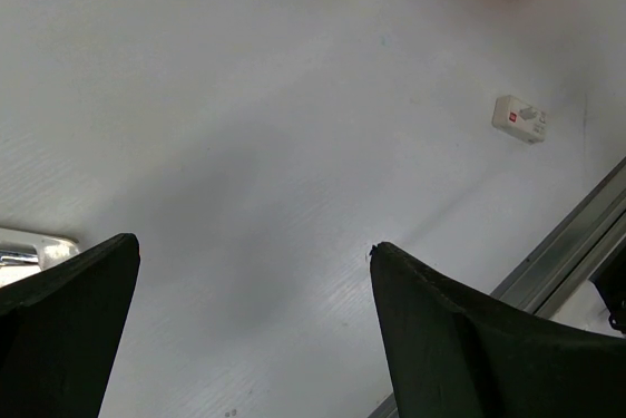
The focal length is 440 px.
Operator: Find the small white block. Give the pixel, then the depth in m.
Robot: (519, 118), 0.43 m
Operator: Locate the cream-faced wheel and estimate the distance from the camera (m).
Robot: Can't see any cream-faced wheel
